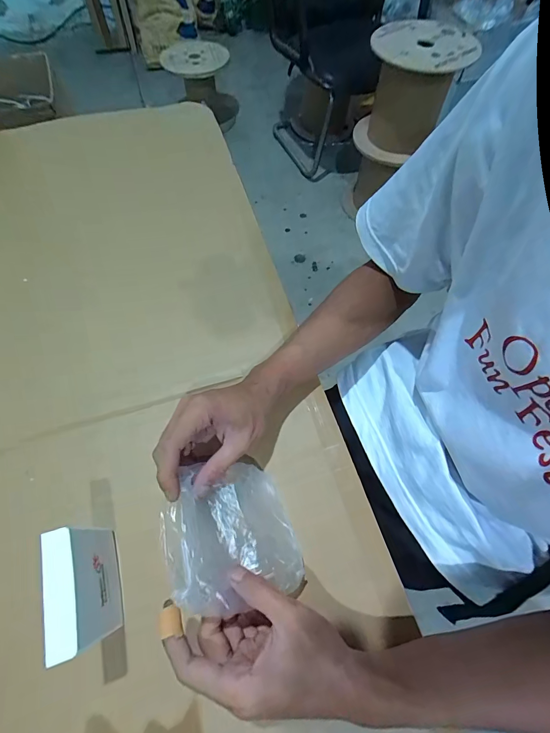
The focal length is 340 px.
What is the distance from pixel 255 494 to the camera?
13.42 inches

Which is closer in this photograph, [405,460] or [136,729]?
[136,729]

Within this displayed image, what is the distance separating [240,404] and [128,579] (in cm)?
20.0

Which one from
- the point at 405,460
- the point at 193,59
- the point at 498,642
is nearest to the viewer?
the point at 498,642

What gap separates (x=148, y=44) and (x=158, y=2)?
0.623 ft

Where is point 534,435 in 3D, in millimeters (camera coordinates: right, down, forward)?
(202, 54, 268)

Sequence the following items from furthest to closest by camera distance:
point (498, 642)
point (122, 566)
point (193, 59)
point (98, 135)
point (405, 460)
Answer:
point (193, 59)
point (98, 135)
point (405, 460)
point (122, 566)
point (498, 642)

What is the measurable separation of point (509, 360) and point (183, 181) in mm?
995

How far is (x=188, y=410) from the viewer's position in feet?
0.970

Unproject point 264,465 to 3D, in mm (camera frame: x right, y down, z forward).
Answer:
(-11, 109, 378)

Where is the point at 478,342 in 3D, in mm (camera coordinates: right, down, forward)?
(185, -22, 314)

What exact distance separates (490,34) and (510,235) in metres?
1.635

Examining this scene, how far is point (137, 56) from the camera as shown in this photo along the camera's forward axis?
6.809ft

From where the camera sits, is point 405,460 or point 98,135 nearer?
point 405,460

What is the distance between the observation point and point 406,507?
402mm

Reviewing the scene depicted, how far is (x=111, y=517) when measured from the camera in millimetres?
358

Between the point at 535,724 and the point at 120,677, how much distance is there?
325 mm

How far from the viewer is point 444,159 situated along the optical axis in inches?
11.37

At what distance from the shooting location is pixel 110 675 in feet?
0.977

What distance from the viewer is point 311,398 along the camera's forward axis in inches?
16.29

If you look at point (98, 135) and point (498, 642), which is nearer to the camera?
point (498, 642)

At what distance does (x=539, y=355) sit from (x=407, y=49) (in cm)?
134.7

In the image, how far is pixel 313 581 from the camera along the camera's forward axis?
0.328m
